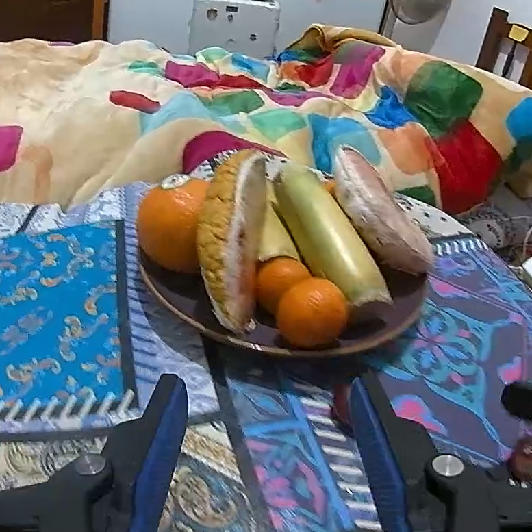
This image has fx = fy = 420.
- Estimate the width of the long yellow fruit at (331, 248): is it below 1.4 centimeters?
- no
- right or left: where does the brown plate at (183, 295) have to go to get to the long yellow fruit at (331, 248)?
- right
